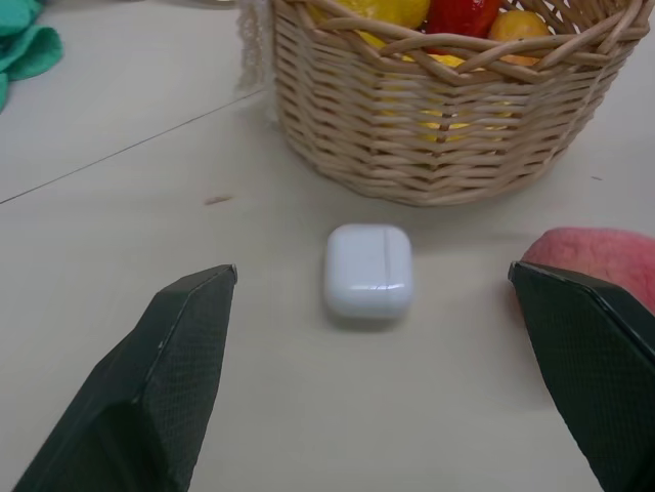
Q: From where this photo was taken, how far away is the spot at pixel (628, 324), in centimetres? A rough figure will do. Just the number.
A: 7
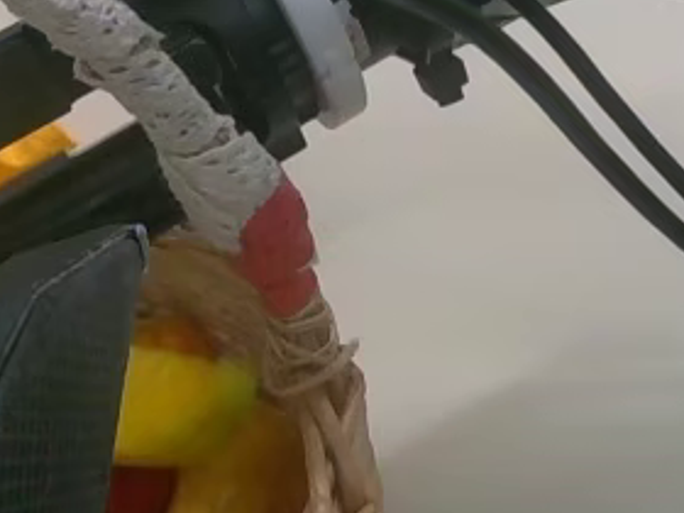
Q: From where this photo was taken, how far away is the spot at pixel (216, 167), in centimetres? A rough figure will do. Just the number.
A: 20
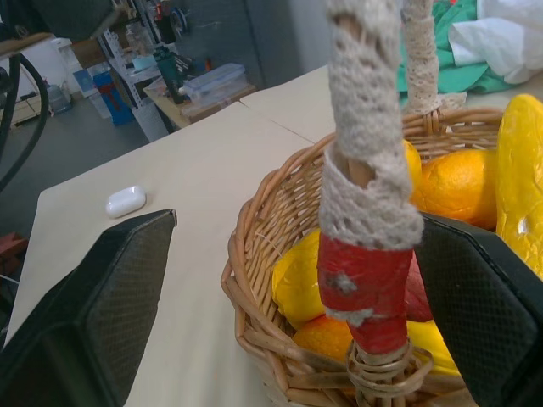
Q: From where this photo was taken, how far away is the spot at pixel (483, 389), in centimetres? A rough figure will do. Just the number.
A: 7
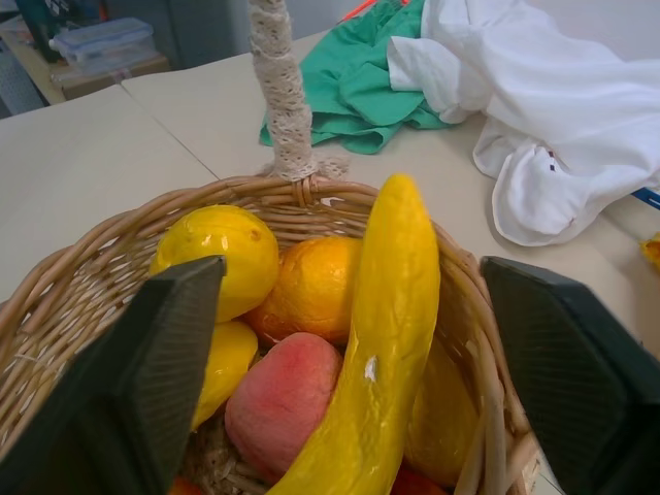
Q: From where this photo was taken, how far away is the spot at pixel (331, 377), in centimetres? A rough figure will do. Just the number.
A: 17
